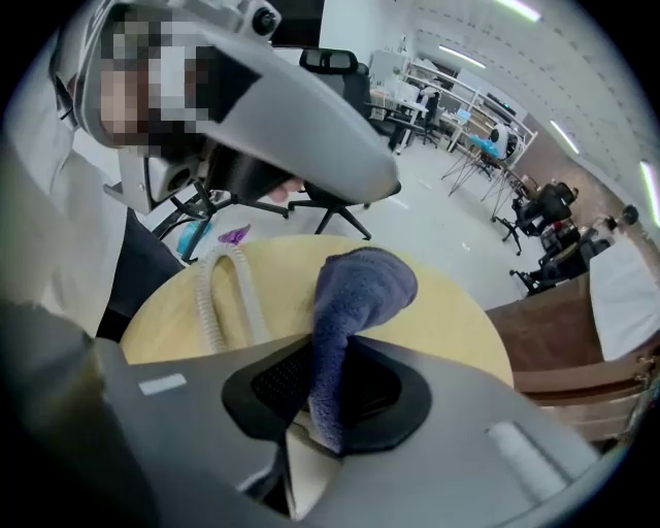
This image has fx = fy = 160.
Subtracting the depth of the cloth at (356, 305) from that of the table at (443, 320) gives 0.064 m.
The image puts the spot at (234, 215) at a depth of 1.018 m.
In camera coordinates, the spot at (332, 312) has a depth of 0.092 m.
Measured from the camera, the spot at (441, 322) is 0.157 m away.
